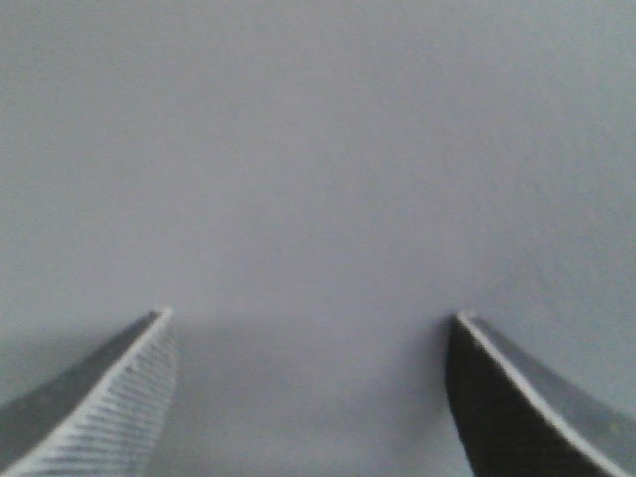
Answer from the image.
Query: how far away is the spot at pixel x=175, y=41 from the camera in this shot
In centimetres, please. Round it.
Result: 12 centimetres
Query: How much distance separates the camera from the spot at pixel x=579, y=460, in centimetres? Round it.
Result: 7 centimetres
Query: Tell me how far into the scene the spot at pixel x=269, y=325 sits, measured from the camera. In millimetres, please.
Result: 126 millimetres
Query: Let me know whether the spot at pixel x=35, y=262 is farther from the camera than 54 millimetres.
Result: yep
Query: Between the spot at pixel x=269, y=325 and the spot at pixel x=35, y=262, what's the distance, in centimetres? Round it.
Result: 6 centimetres
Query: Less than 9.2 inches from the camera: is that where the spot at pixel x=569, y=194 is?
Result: yep
